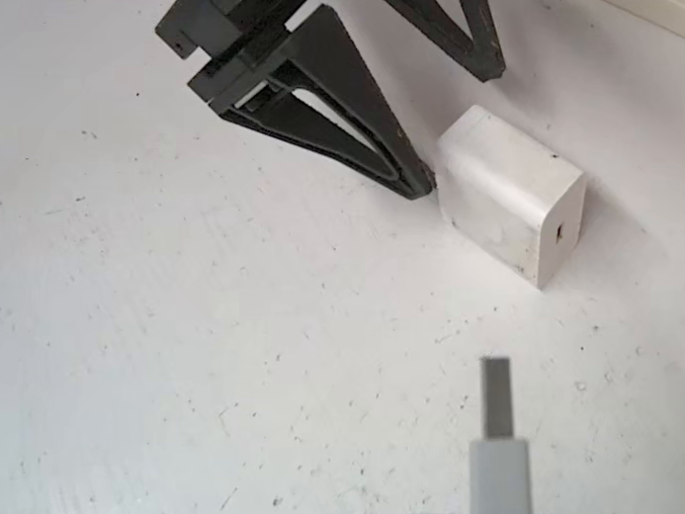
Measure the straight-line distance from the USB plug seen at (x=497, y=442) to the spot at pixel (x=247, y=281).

roughly 9.2 in

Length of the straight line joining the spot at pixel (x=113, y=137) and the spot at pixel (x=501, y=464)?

roughly 12.9 in

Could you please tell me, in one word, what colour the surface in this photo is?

White

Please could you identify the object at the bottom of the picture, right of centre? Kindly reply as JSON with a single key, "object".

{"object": "USB plug"}

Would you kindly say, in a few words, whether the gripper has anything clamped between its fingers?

No, the fingers are open

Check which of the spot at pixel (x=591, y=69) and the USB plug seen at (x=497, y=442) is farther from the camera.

the spot at pixel (x=591, y=69)

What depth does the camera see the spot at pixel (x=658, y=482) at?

roughly 9.1 in

